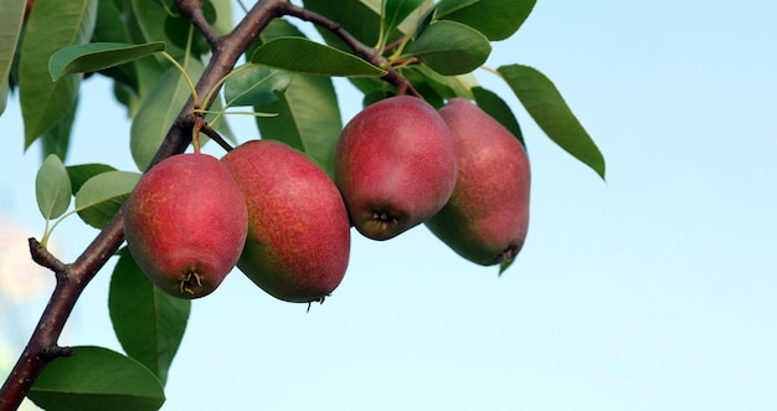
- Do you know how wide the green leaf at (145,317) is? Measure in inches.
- 1.6 inches
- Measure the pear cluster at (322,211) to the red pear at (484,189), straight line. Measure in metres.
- 0.123 metres
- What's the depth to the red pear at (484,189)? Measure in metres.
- 0.892 metres
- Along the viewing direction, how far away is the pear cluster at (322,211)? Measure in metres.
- 0.798 metres
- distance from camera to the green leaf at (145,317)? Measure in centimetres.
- 94.1 centimetres
